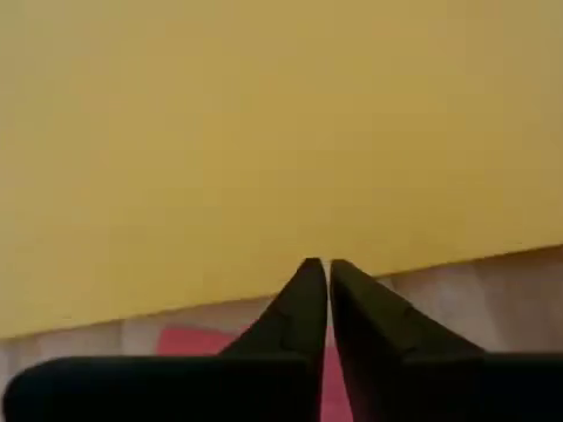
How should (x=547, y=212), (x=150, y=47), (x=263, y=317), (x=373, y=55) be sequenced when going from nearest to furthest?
(x=263, y=317) → (x=547, y=212) → (x=373, y=55) → (x=150, y=47)

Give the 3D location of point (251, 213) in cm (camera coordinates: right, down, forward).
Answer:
(-1.1, 0.1, 14.9)

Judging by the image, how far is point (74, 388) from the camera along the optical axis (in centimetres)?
3.5

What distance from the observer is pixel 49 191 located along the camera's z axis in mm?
180

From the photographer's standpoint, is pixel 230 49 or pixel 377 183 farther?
pixel 230 49

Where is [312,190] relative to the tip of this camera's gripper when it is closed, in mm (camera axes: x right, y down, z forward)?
(-3, -27, 37)

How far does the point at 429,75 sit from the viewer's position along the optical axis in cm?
14.6

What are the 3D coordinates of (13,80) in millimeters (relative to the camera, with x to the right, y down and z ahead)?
(-146, -71, 213)

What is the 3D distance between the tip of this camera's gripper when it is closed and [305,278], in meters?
0.022

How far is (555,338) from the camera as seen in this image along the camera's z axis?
0.111 metres

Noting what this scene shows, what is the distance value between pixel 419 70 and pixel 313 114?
0.147ft

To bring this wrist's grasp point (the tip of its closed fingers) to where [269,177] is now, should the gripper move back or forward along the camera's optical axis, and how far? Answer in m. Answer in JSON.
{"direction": "forward", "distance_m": 0.043}

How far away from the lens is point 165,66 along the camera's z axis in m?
0.186

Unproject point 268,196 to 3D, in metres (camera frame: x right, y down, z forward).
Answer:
(-0.005, -0.006, 0.150)

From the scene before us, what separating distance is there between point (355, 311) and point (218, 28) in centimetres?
15.9

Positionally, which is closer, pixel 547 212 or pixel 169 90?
pixel 547 212

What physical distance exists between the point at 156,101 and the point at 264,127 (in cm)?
5.7

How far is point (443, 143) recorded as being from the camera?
137mm

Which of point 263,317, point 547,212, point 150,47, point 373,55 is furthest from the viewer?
point 150,47

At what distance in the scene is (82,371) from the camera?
0.034 meters

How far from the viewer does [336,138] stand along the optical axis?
14.9 centimetres

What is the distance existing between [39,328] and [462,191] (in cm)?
17.4

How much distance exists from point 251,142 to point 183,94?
0.045 m

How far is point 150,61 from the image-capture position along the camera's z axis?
0.190 meters

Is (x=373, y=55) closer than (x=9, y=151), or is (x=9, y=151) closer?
(x=373, y=55)

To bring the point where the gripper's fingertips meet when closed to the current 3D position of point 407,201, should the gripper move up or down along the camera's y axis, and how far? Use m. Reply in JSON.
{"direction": "up", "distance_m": 0.023}

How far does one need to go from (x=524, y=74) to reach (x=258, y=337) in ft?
0.455
